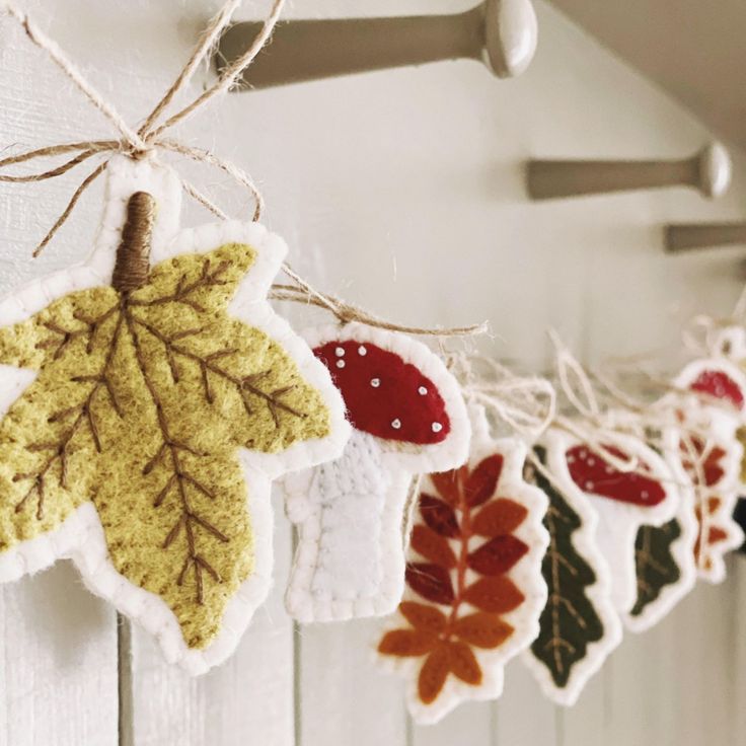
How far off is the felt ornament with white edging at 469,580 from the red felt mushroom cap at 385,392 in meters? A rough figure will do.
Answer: About 0.09 metres.
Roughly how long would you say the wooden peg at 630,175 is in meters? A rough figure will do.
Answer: About 0.08 metres.
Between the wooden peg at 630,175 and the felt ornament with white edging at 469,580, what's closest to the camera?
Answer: The felt ornament with white edging.
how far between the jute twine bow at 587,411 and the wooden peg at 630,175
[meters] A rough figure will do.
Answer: About 0.09 metres.
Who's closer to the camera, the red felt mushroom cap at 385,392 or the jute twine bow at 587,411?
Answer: The red felt mushroom cap.
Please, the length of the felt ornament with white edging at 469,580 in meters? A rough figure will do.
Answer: About 0.08 metres.
